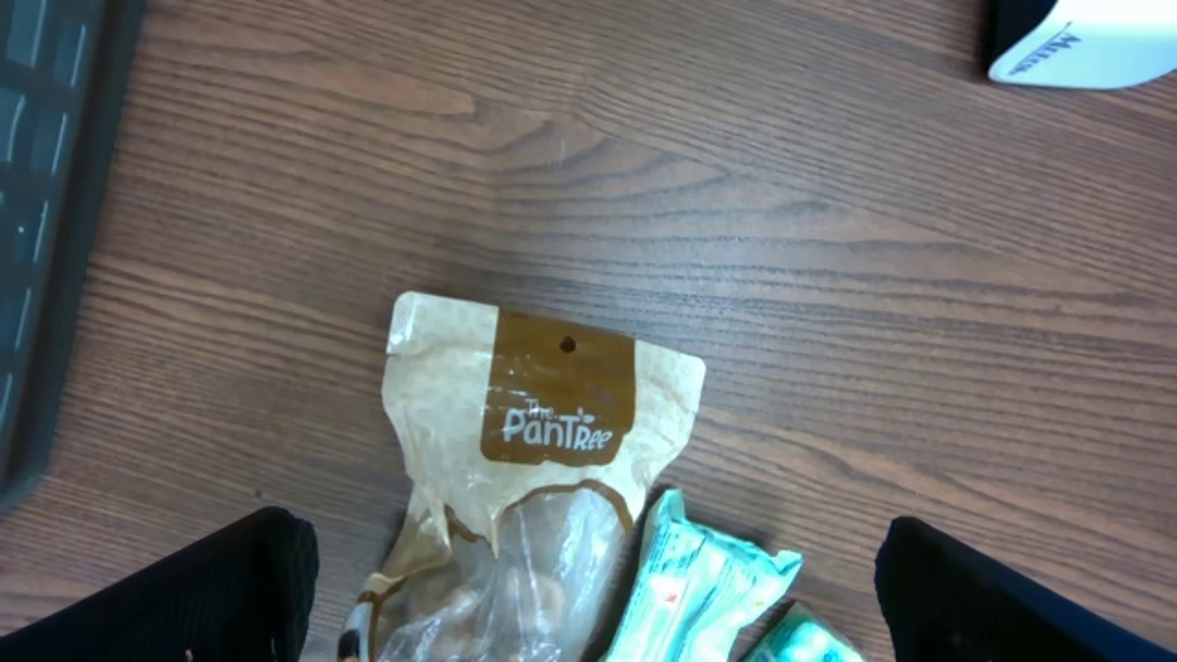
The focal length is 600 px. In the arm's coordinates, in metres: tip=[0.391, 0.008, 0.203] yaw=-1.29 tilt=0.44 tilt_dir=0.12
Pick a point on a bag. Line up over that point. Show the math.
Bag: at (536, 414)
Where the gripper would land: (560, 405)
Gap right in the image ~ -0.010 m
Gap up in the image ~ -0.003 m
Image right, in the arm's axes = (cos(yaw), sin(yaw)) = (cos(-1.29), sin(-1.29)) = (0.277, -0.961)
Image up, in the arm's axes = (-sin(yaw), cos(yaw)) = (0.961, 0.277)
Move = gap right * image right + gap up * image up = -0.010 * (0.277, -0.961) + (-0.003) * (0.961, 0.277) = (-0.006, 0.009) m
New position = tip + move = (0.391, 0.008) + (-0.006, 0.009) = (0.385, 0.017) m
Distance to move = sqrt((-0.006)**2 + 0.009**2) = 0.011 m
Lined up before the move (within 0.02 m)? 0.011 < 0.02, so yes
